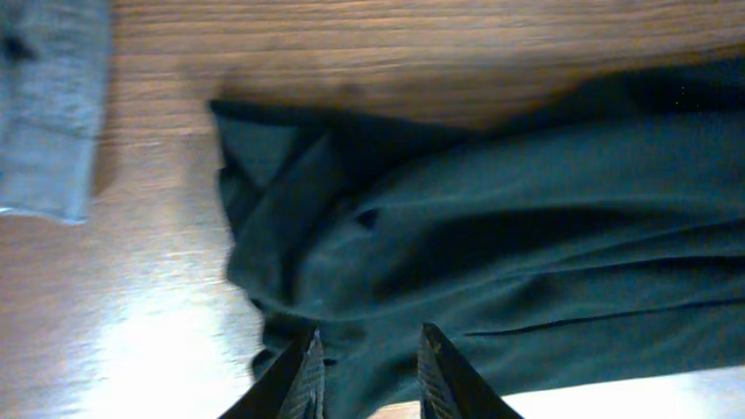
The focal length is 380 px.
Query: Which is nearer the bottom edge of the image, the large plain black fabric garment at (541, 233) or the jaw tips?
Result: the jaw tips
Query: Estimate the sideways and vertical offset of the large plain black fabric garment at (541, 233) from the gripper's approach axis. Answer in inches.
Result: right by 4 inches, down by 1 inch
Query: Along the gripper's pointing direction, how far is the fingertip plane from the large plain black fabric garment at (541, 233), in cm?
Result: 10 centimeters
